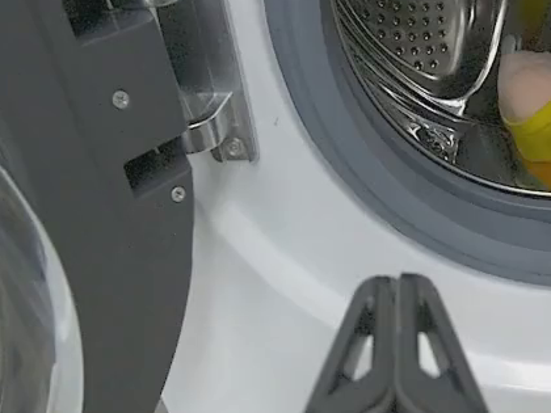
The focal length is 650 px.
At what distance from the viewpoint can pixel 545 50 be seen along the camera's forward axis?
2.179ft

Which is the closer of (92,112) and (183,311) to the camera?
(92,112)

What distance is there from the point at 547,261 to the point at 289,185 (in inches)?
6.53

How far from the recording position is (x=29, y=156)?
0.282 meters

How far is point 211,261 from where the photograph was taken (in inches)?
16.51

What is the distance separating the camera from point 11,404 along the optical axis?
0.991 feet

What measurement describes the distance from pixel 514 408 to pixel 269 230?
0.212 meters

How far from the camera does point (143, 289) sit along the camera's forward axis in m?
0.341

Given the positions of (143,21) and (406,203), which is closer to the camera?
(143,21)

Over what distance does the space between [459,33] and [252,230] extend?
1.303ft

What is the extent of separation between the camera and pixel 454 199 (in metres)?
0.418

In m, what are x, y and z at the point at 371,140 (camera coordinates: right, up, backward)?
(0.054, 0.038, -0.376)

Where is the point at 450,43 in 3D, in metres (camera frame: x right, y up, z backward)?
(0.188, 0.179, -0.695)

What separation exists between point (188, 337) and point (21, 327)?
0.185m

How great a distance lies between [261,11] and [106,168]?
0.367 ft

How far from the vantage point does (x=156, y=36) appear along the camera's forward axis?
0.309m

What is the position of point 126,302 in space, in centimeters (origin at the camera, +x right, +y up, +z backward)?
(-7.3, -4.8, -33.6)

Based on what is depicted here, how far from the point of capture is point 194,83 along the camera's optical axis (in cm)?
36.4

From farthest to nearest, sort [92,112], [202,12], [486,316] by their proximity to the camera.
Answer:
[486,316]
[202,12]
[92,112]

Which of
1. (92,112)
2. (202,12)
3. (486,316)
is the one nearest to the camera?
(92,112)

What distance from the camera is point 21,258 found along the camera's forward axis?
29.0 centimetres

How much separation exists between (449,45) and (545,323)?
15.41 inches
